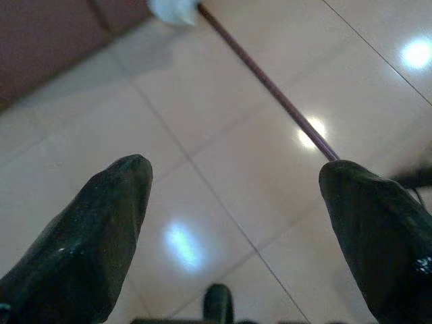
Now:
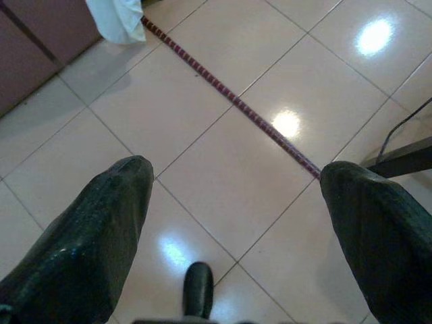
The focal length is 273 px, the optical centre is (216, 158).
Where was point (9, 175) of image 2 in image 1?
[50, 135]
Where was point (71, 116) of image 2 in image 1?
[114, 87]
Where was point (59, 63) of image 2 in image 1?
[110, 34]
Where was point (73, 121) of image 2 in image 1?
[116, 92]
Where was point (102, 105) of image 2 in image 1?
[145, 80]
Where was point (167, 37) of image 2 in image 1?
[218, 24]
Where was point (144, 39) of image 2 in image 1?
[195, 23]
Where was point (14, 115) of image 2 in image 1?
[62, 79]
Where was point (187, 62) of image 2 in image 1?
[235, 51]
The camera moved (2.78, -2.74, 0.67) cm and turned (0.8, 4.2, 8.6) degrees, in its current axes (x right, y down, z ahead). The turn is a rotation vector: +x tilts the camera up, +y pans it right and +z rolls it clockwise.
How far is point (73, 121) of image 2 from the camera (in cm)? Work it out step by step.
Match in image 1: (116, 92)
Lens distortion: small
With the camera's turn undone = (116, 92) rotated by (-0.8, -4.2, -8.6) degrees = (84, 112)
Disparity in x = 84 - 73 = 11 px
Pixels from centre = 84 - 216 = -132 px
Depth = (focal length · move right - pixels from centre · move ahead) / disparity = (273 · 2.78 - (-132) · 0.67) / 11 = (758.94 - (-88.44)) / 11 = 847.38 / 11 = 77.0 cm
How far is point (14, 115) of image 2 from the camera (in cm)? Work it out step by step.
Match in image 1: (62, 79)
Lens distortion: small
With the camera's turn undone = (62, 79) rotated by (-0.8, -4.2, -8.6) degrees = (25, 106)
Disparity in x = 25 - 14 = 11 px
Pixels from centre = 25 - 216 = -191 px
Depth = (focal length · move right - pixels from centre · move ahead) / disparity = (273 · 2.78 - (-191) · 0.67) / 11 = (758.94 - (-127.97)) / 11 = 886.91 / 11 = 80.6 cm
